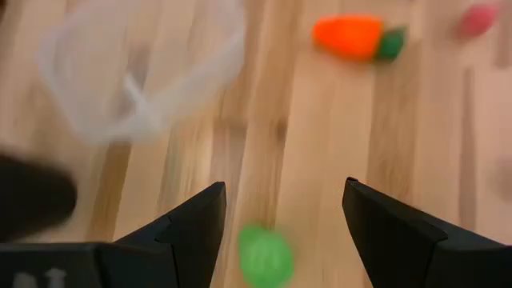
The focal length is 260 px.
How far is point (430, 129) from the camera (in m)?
0.267
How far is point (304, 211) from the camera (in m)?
0.268
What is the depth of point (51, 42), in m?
0.322
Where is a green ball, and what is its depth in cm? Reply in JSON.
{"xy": [264, 255], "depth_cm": 23.1}
